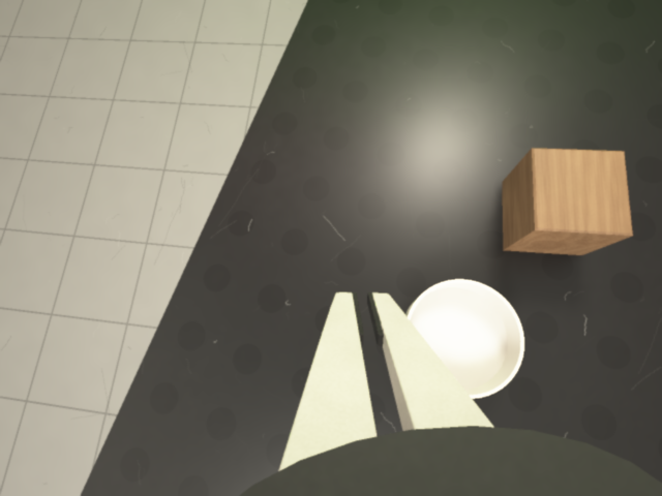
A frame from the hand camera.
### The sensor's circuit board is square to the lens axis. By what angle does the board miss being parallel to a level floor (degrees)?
15 degrees

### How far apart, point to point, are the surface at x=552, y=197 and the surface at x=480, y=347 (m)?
0.092 metres

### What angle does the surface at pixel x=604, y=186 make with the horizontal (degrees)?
0 degrees

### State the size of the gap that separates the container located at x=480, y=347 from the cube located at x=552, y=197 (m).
0.033 metres

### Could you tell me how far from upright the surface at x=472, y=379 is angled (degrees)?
90 degrees

